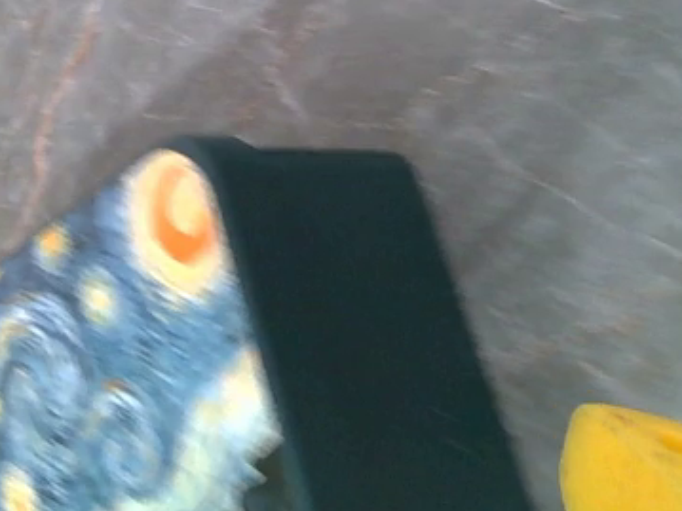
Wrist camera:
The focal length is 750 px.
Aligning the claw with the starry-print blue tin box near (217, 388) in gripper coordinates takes 0.9 cm to the left and 3.3 cm down.
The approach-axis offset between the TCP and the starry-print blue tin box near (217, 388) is 4.4 cm.
